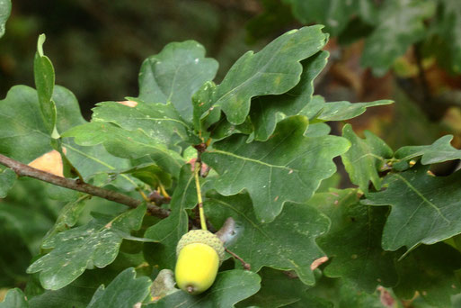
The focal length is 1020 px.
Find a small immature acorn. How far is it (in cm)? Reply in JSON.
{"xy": [198, 260], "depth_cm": 39.4}
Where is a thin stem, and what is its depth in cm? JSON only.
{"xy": [199, 194], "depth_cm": 43.6}
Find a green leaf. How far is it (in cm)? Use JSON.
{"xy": [274, 166], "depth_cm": 42.1}
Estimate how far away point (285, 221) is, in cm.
43.5
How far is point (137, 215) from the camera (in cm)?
45.2
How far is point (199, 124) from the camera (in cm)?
44.1
